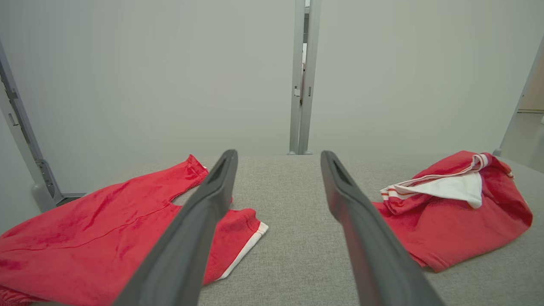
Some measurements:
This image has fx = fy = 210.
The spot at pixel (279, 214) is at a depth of 33 cm.
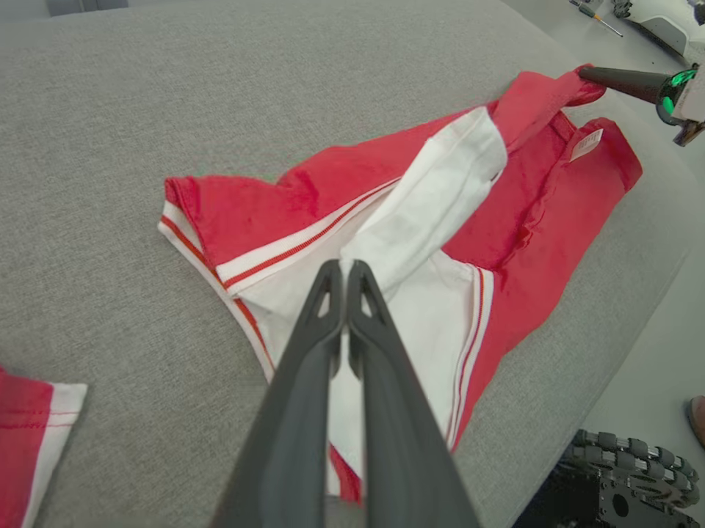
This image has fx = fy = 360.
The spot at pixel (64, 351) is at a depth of 16 cm.
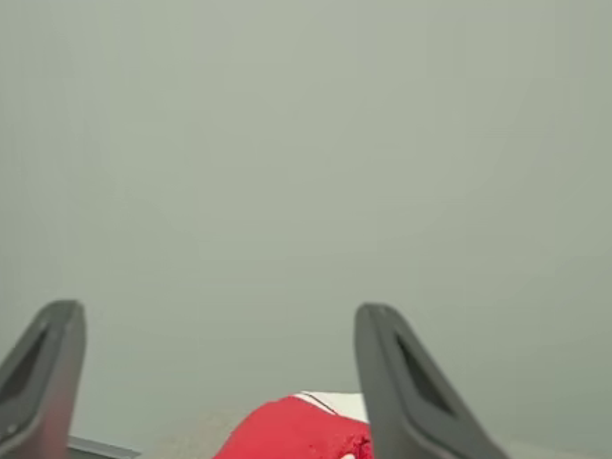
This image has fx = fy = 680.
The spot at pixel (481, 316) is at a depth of 80 cm.
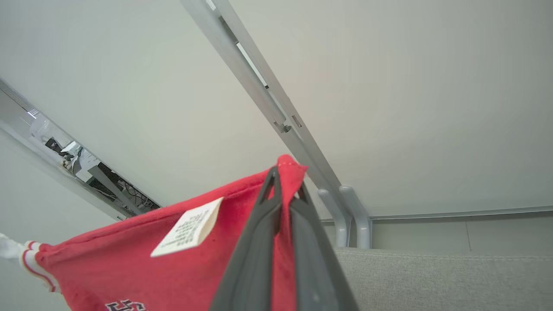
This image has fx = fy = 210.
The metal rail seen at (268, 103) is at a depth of 49 cm.
